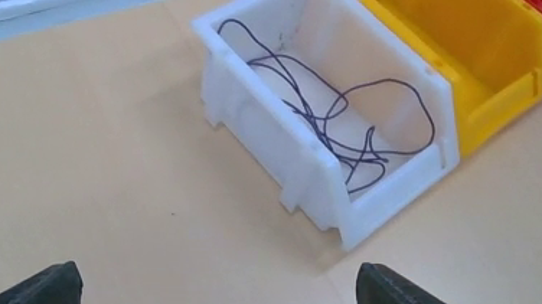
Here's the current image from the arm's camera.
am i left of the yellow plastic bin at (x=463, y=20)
yes

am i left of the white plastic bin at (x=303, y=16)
yes

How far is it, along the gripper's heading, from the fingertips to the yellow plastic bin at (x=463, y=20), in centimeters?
approx. 34.5 cm

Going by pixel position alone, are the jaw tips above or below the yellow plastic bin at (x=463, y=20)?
below

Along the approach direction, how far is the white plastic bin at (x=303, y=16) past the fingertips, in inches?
approx. 12.5 in

